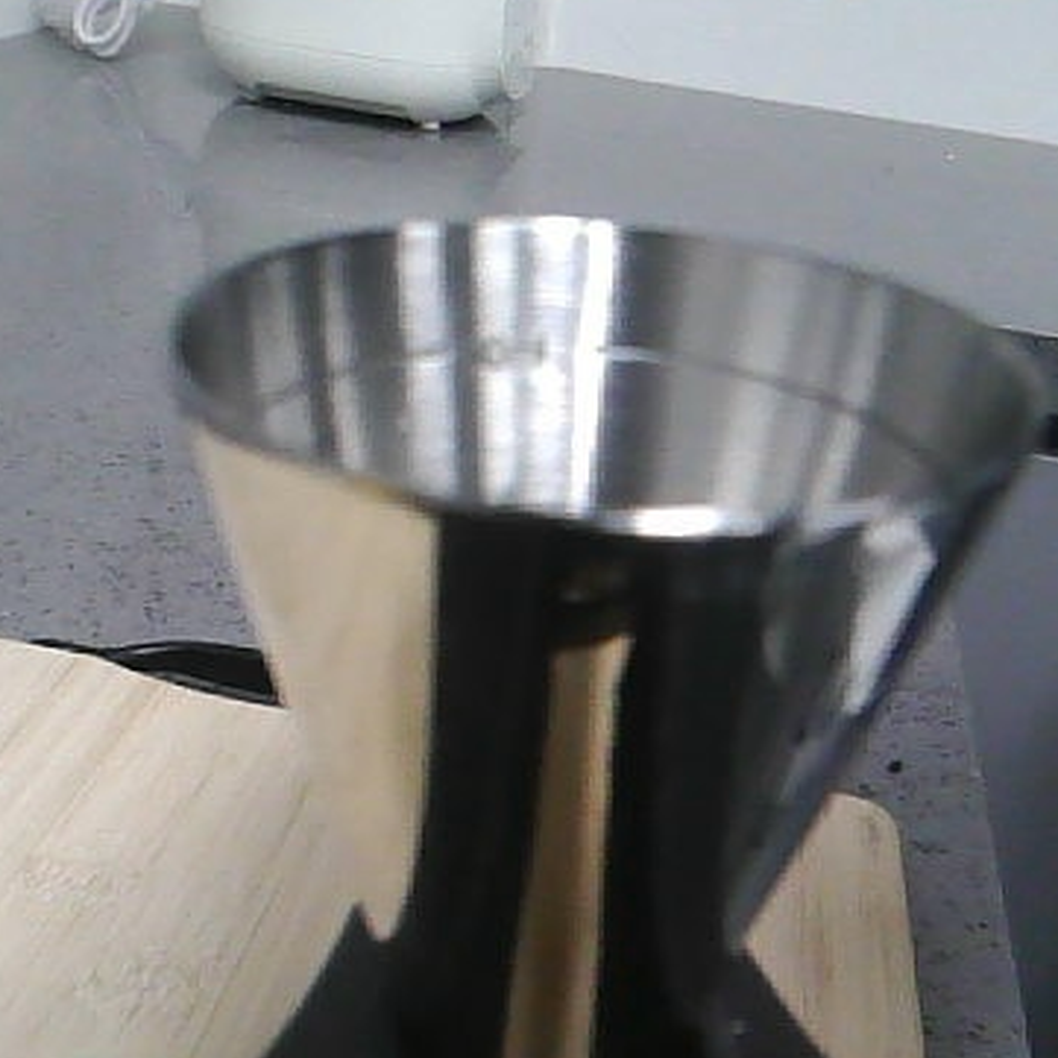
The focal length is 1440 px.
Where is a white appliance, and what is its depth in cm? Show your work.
Location: (402, 36)
Edges: (206, 41), (534, 41)
Span in pixels = 534 - 206 = 328 px
Physical span ≈ 21.5 cm
Depth = focal length × physical span / span in pixels = 1440 × 21.5 / 328 = 94.4 cm
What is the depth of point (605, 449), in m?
0.114
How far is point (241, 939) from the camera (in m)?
0.248
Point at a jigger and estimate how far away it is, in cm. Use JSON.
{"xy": [531, 602], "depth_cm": 6.4}
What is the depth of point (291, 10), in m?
0.905
